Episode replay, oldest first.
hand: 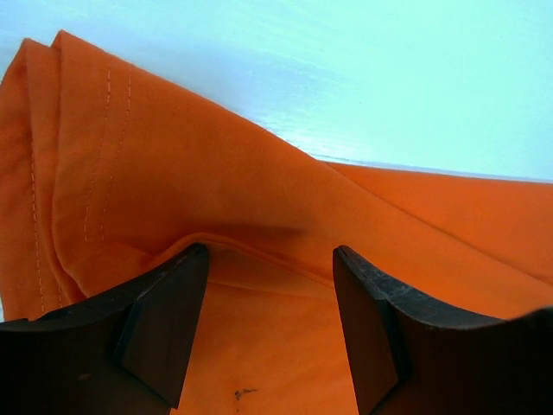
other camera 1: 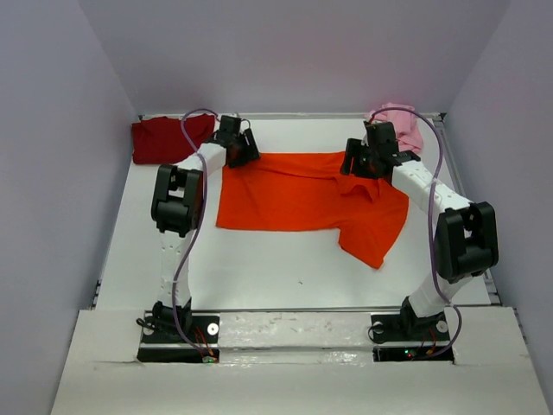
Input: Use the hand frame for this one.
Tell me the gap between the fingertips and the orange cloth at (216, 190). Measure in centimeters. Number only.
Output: 3.4
